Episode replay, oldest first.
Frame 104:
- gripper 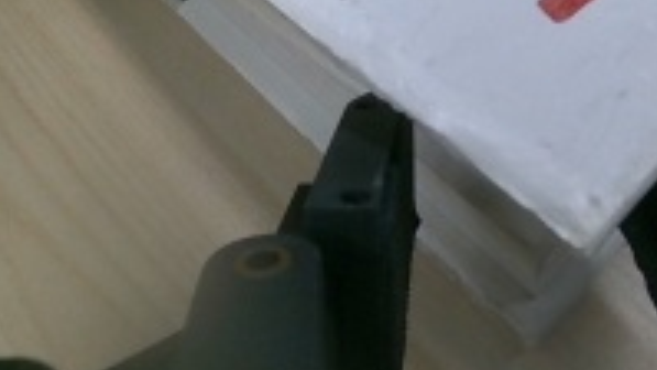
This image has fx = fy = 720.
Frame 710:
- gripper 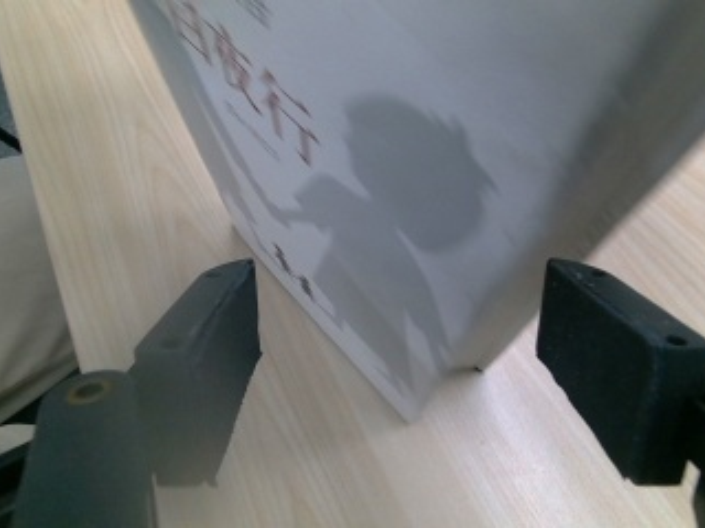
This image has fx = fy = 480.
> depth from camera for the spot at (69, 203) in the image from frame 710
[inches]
Approx. 11.1 inches
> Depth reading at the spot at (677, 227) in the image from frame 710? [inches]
Approx. 10.4 inches
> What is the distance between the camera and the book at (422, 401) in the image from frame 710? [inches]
Approx. 7.9 inches
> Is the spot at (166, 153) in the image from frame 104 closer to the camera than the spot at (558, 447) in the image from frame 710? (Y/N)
Y
